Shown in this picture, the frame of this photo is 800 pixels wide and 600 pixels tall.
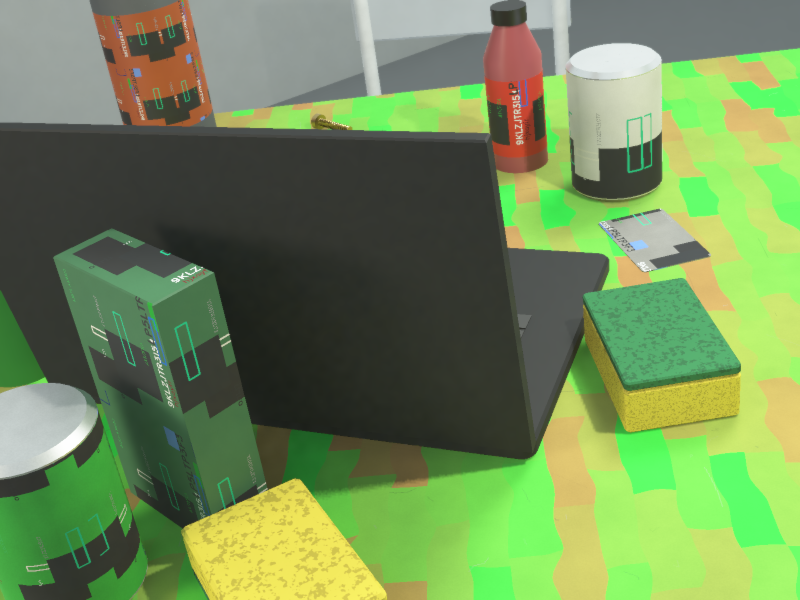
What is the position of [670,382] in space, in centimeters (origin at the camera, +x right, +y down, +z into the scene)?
(15.3, 4.7, 62.7)

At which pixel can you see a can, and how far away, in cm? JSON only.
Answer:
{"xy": [615, 121], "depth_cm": 85.6}

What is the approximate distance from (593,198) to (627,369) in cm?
29.3

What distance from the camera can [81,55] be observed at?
10.962ft

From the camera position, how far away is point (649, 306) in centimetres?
69.0

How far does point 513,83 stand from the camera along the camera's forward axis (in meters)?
0.93

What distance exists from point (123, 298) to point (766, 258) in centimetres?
47.2

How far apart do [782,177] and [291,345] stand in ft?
1.54

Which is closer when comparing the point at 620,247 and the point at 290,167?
the point at 290,167

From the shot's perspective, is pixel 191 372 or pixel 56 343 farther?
pixel 56 343

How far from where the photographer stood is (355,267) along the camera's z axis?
57.9cm

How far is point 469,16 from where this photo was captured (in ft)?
6.97

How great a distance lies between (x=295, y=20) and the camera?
3.72 metres

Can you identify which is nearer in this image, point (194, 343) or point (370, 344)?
point (194, 343)

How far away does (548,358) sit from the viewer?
699 mm

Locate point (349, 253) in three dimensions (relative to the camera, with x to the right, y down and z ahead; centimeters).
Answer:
(-2.6, -2.4, 57.4)

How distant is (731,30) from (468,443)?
352.4 cm

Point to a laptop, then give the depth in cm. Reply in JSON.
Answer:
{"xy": [315, 271], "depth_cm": 59.1}

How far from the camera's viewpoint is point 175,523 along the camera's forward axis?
0.63m
